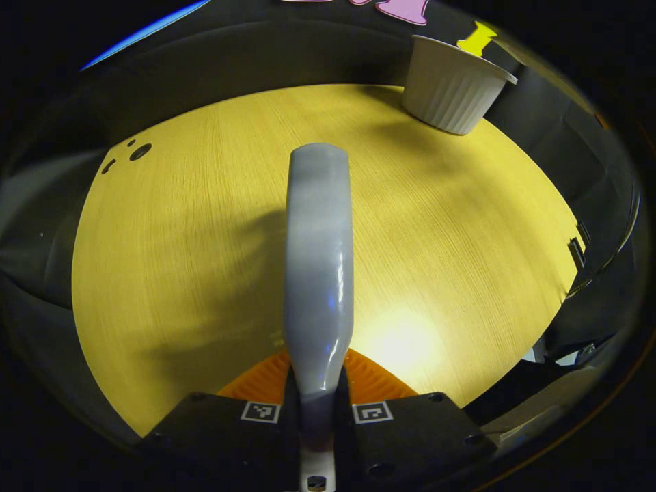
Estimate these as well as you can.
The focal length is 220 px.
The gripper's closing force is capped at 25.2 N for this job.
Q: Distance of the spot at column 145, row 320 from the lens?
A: That's 146 mm.
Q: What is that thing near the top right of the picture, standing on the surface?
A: It is a white ribbed container that looks like a cup or small pot.
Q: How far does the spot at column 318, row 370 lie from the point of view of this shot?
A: Around 88 mm.
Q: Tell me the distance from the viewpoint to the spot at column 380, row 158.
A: Roughly 235 mm.
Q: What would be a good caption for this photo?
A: A gripper's view of a pale, rounded object held over a yellow wooden surface.
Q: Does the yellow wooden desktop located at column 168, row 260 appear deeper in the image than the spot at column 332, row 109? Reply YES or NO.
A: NO
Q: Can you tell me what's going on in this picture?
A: A wide-angle camera looks past black gripper parts with square markers and orange ribbed pieces at a smooth grey-white object in front of a yellow wood-grain surface, with a white ribbed container farther back and dark material around the edges.
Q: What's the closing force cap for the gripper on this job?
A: The closing force is capped at 25.2 N.
